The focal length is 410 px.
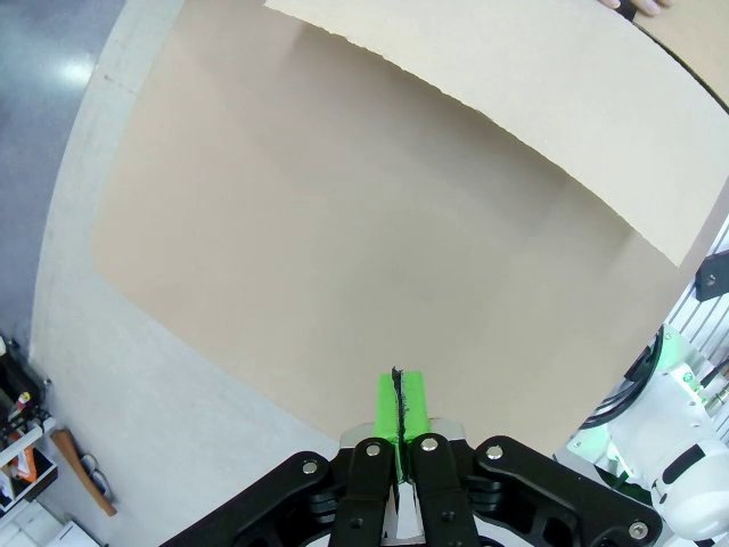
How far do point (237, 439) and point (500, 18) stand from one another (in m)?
1.710

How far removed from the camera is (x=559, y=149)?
0.748 ft

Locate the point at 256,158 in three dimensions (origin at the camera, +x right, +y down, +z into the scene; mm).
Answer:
(-100, -113, 375)

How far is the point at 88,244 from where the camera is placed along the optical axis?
1.499 meters

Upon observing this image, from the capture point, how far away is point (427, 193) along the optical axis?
35.6 cm

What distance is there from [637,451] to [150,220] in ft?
2.196

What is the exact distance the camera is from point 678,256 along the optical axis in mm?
226

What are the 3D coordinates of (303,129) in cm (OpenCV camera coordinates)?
(-5.3, -13.6, 36.0)

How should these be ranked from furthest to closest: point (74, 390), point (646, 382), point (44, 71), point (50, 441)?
point (50, 441) > point (74, 390) > point (44, 71) > point (646, 382)

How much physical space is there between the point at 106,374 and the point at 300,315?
1.751m

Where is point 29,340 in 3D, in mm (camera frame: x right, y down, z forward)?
(-1888, 357, 1777)

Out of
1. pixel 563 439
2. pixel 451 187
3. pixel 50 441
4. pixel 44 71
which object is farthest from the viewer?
pixel 50 441

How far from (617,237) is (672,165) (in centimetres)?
13.2

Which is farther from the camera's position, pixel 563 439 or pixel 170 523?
pixel 170 523

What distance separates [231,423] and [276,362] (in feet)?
4.293

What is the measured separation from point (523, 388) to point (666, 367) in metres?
0.292

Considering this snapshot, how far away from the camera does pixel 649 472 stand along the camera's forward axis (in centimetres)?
38.1

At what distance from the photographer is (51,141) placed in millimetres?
1432

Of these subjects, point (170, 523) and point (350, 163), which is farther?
point (170, 523)

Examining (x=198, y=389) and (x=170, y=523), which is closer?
(x=198, y=389)

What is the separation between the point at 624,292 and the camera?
0.342 meters

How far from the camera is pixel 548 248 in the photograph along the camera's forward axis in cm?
34.8

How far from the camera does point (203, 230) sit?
40.5cm
